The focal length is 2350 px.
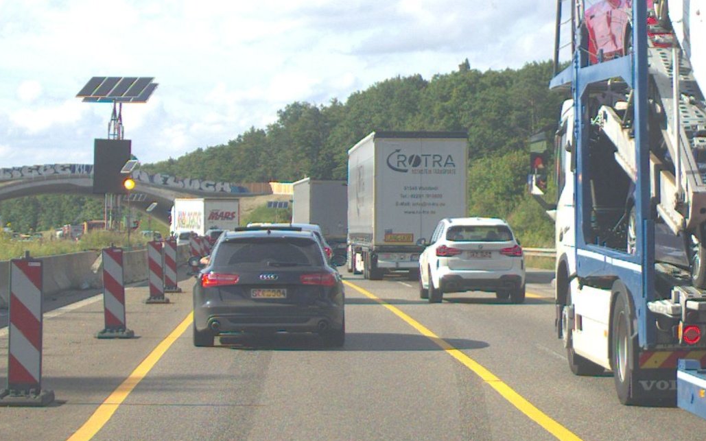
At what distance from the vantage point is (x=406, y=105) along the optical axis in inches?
2488

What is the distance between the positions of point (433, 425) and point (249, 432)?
5.05 ft

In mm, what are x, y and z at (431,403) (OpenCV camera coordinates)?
(662, 1542, 19923)

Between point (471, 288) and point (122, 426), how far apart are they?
28.5 metres

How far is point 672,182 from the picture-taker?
59.0 ft

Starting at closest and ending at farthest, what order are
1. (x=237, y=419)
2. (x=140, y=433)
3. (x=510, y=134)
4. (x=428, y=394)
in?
(x=140, y=433), (x=237, y=419), (x=428, y=394), (x=510, y=134)

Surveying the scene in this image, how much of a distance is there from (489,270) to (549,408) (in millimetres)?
25598

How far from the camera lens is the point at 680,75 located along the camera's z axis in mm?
18145

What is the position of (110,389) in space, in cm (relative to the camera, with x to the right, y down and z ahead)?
(-219, 151, 2119)

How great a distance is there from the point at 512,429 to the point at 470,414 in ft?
4.57

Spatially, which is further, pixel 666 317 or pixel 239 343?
pixel 239 343

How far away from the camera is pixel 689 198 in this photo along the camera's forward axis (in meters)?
17.9

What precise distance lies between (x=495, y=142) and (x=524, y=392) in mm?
42370

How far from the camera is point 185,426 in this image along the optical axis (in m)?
17.5

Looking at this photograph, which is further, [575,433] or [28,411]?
[28,411]

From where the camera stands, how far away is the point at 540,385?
72.1 feet

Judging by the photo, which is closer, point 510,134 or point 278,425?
point 278,425

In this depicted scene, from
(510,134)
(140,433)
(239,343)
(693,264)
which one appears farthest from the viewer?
(510,134)

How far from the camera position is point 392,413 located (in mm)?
18698

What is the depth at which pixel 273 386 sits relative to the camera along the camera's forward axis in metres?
21.6

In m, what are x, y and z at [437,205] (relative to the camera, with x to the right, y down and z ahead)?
(2.27, -0.40, 63.22)

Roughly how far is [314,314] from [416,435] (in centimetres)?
1082

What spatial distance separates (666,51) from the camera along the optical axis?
1806 cm
